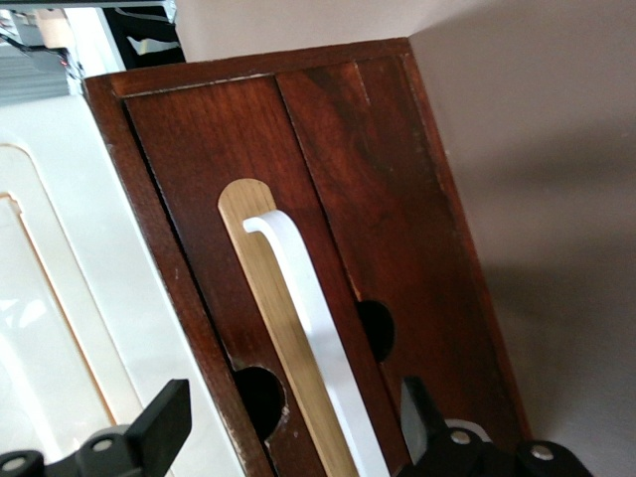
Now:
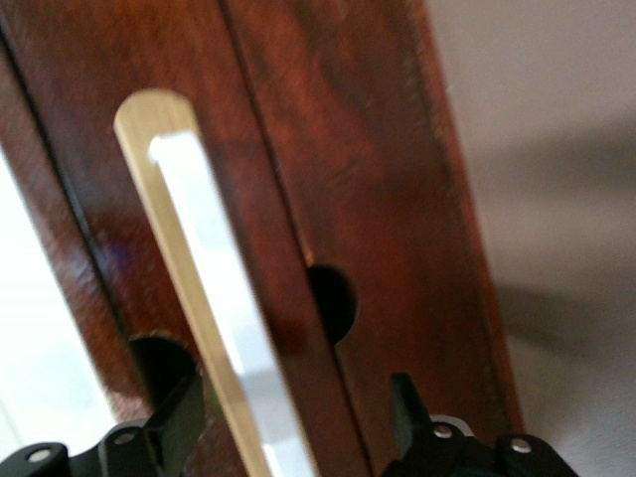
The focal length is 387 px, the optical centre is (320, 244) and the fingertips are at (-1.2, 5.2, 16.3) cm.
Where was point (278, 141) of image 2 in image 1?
[329, 206]
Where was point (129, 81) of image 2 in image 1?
[225, 174]
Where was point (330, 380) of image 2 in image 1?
[381, 396]
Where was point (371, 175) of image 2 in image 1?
[396, 226]
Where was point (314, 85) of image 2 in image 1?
[352, 160]
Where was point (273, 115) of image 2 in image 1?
[325, 187]
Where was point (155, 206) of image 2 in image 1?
[249, 265]
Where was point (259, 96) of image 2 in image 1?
[314, 174]
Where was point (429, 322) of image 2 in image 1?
[448, 338]
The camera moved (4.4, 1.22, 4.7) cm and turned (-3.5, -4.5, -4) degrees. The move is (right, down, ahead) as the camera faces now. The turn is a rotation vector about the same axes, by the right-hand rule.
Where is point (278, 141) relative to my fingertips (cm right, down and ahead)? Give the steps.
In image 1: (329, 206)
Lens distortion: small
Without the rotation = (329, 206) rotated by (3.5, 4.5, 4) degrees = (363, 184)
Disparity in x = 363 - 278 = 85 px
Pixels from centre = 363 - 320 = 43 px
Depth = (focal length * move right - pixels from centre * move ahead) / disparity = (387 * 4.4 - 43 * 4.7) / 85 = (1702.8 - 202.1) / 85 = 1500.7 / 85 = 17.7 cm
Right of the camera = (x - centre x) * depth / focal length = (278 - 320) * 17.7 / 387 = -1.9 cm
Down from the camera = (y - centre y) * depth / focal length = (141 - 244) * 17.7 / 387 = -4.7 cm
Offset = (right, down, depth) - fingertips = (-1.9, -4.7, 17.7) - (-1.2, 5.2, 16.3) = (-0.7, -9.9, 1.4) cm
If I closed now, would that point be between the fingertips? no
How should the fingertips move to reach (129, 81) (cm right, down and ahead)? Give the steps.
In image 1: (225, 174)
Lens distortion: small
Without the rotation = (225, 174) rotated by (3.5, 4.5, 4) degrees = (262, 145)
Disparity in x = 262 - 129 = 133 px
Pixels from centre = 262 - 320 = -58 px
Depth = (focal length * move right - pixels from centre * move ahead) / disparity = (387 * 4.4 - (-58) * 4.7) / 133 = (1702.8 - (-272.6)) / 133 = 1975.4 / 133 = 14.9 cm
Right of the camera = (x - centre x) * depth / focal length = (129 - 320) * 14.9 / 387 = -7.4 cm
Down from the camera = (y - centre y) * depth / focal length = (81 - 244) * 14.9 / 387 = -6.3 cm
Offset = (right, down, depth) - fingertips = (-7.4, -6.3, 14.9) - (-1.2, 5.2, 16.3) = (-6.2, -11.5, -1.4) cm
If I closed now, would that point be between the fingertips? no
